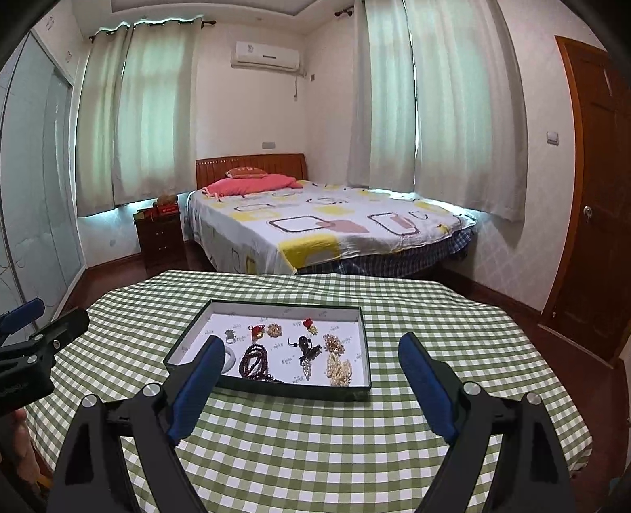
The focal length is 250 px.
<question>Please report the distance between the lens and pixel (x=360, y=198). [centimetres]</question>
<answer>176.3 centimetres</answer>
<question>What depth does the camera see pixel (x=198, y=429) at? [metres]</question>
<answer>0.248 metres</answer>
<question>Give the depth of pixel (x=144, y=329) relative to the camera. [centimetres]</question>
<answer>44.5 centimetres</answer>
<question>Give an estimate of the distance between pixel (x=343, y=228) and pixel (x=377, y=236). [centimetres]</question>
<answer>14.9 centimetres</answer>
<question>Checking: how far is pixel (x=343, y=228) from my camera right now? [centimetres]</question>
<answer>95.7 centimetres</answer>
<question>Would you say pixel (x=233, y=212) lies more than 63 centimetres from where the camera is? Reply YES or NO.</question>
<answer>YES</answer>
